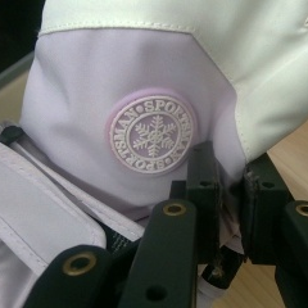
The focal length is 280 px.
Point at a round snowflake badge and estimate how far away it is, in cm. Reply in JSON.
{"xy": [151, 135], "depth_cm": 8.3}
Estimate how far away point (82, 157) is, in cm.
8.5
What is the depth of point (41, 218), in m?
0.08
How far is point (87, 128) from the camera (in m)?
0.08
